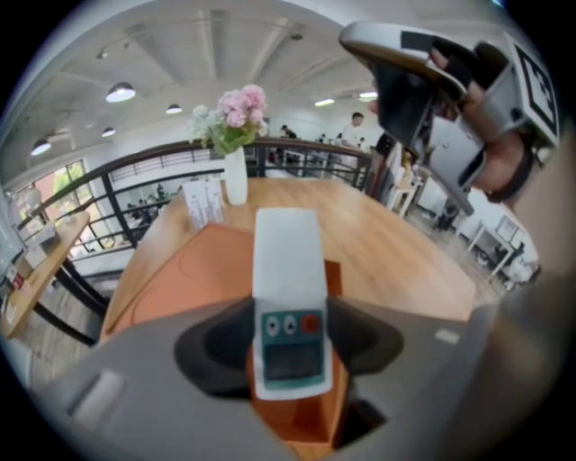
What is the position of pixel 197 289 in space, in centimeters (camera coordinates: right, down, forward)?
(-11.7, 7.4, 14.7)

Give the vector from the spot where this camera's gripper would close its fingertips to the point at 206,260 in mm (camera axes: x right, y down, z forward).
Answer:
(-131, -10, 72)

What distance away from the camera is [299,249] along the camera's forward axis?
0.341ft

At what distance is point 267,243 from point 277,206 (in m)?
0.40

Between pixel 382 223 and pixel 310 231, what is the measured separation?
1.664 ft

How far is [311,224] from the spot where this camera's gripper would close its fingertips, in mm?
60

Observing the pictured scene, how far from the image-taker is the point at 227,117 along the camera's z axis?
0.25 metres

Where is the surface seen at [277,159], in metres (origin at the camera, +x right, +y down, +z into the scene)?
(-0.321, -2.001, 3.525)

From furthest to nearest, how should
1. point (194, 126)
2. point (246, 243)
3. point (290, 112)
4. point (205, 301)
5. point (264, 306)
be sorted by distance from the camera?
point (290, 112)
point (194, 126)
point (246, 243)
point (205, 301)
point (264, 306)

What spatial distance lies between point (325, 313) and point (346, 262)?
0.24 meters

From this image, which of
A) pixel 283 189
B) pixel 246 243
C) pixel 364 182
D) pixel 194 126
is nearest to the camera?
pixel 246 243

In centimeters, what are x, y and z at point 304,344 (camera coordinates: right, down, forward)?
(1.0, 7.7, 7.6)

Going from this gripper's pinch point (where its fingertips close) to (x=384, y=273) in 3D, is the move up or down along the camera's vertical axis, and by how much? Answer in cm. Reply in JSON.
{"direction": "down", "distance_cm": 4.8}

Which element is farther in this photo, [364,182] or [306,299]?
[364,182]

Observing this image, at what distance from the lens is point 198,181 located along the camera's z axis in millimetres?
279

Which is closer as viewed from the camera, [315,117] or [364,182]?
[364,182]

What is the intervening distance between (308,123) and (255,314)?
598.1cm

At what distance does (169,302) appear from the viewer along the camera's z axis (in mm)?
124

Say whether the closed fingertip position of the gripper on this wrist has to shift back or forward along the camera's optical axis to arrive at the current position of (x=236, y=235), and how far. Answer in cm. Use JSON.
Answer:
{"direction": "forward", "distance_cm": 11.7}

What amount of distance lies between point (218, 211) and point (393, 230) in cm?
59.4

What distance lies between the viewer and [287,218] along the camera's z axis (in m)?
0.11

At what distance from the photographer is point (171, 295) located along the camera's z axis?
131 millimetres

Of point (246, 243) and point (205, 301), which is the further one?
point (246, 243)

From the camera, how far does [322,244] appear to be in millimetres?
345

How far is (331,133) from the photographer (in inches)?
173.61

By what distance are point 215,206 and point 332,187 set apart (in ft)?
2.06

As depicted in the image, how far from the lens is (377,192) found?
1.16 meters
